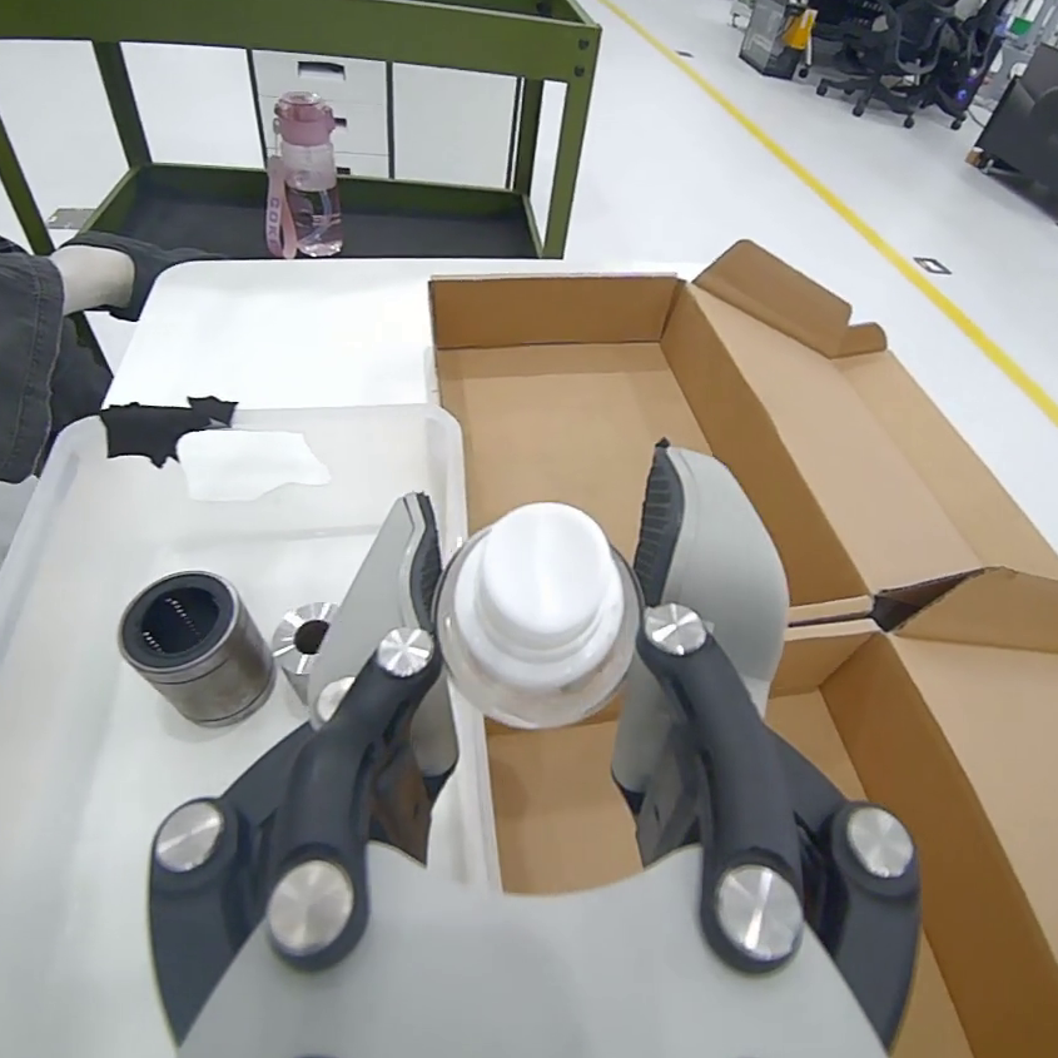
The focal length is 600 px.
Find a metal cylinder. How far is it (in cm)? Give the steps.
Location: (162, 625)
Edge pixels: (145, 590), (260, 705)
Size in pixels = √((260 − 145)² + (705 − 590)²) = 163 px
Actual size ≈ 8.0 cm
Depth = focal length × actual size ÷ size in pixels = 600 × 8.0 ÷ 163 = 29.4 cm
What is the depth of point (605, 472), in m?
0.44
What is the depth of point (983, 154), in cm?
307.4
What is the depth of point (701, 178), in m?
2.39
